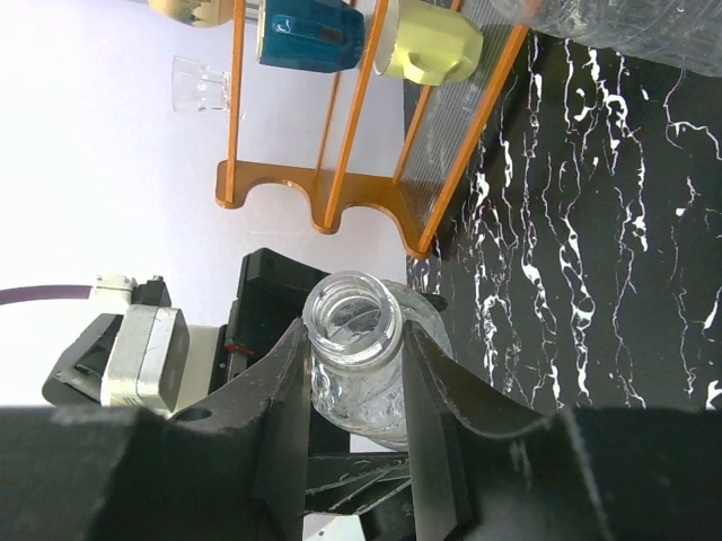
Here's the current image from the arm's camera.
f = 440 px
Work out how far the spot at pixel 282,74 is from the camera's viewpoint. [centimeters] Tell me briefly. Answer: Roughly 78.7 centimeters from the viewpoint.
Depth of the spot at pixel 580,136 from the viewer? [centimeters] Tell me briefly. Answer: 38.5 centimeters, roughly.
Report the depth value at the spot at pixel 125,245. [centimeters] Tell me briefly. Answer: Depth: 67.8 centimeters.
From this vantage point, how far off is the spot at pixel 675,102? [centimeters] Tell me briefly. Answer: About 30.3 centimeters.
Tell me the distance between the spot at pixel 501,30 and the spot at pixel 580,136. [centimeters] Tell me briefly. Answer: Just about 18.0 centimeters.
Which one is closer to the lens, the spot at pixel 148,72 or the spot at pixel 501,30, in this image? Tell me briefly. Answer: The spot at pixel 501,30, it seems.
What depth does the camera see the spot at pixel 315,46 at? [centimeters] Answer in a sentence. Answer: It's 46.2 centimeters away.
